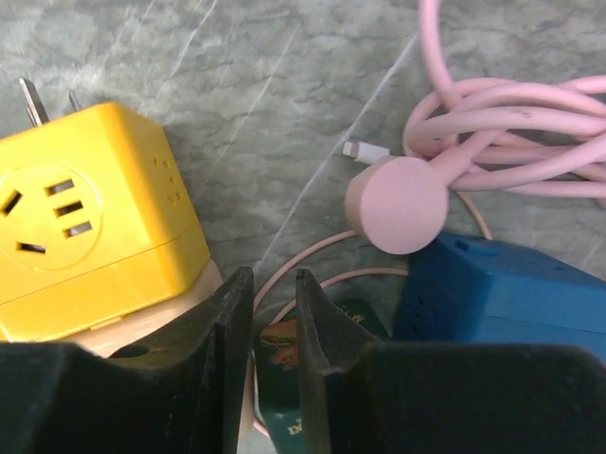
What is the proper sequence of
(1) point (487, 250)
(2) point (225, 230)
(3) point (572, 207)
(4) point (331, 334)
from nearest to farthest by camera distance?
(4) point (331, 334), (1) point (487, 250), (2) point (225, 230), (3) point (572, 207)

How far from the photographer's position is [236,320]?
0.101 meters

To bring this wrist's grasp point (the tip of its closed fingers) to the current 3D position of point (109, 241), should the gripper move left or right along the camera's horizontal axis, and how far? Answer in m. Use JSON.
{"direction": "left", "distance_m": 0.043}

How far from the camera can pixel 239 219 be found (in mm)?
184

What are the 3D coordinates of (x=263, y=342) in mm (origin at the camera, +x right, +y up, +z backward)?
(-17, -51, -180)

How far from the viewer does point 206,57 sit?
0.539 ft

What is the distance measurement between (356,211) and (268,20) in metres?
0.085

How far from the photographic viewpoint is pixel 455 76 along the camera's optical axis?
18.1 centimetres

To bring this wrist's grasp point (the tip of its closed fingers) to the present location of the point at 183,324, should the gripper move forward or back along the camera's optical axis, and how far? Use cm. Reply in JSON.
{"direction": "back", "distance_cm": 5.9}

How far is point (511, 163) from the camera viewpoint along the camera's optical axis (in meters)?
0.172

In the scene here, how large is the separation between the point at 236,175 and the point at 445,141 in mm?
87

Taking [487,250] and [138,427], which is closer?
[138,427]

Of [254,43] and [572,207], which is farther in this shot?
[572,207]

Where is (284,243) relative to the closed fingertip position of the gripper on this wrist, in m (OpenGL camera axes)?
(0.002, 0.010, -0.041)

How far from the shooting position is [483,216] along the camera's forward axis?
20.0 centimetres

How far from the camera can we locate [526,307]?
0.141 meters

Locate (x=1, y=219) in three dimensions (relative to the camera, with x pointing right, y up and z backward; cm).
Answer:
(-8.4, 0.2, -11.0)

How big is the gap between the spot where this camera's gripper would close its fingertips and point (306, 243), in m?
0.045

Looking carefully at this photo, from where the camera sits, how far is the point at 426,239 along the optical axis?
15.7 centimetres

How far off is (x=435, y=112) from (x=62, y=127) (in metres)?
0.144

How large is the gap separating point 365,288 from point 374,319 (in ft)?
0.081

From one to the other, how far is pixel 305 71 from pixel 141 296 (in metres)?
0.112

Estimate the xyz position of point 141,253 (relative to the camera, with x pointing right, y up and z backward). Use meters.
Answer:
(-0.046, -0.008, -0.115)

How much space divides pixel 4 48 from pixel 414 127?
0.529 feet

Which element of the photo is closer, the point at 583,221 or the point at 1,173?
the point at 1,173

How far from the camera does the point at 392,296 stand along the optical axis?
0.204m

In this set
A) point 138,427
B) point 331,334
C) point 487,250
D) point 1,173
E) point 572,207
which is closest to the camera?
point 138,427
